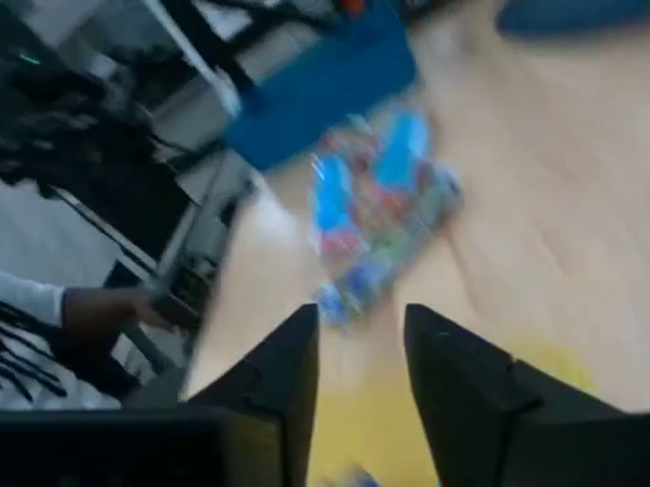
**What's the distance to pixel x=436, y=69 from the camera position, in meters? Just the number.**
0.487

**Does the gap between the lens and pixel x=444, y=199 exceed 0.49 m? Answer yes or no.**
No.

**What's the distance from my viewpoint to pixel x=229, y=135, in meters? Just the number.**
0.545

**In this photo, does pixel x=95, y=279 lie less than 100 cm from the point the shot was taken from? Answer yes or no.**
No.

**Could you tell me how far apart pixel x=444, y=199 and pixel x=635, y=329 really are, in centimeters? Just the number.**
15.0

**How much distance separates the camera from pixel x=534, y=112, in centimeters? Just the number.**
33.2

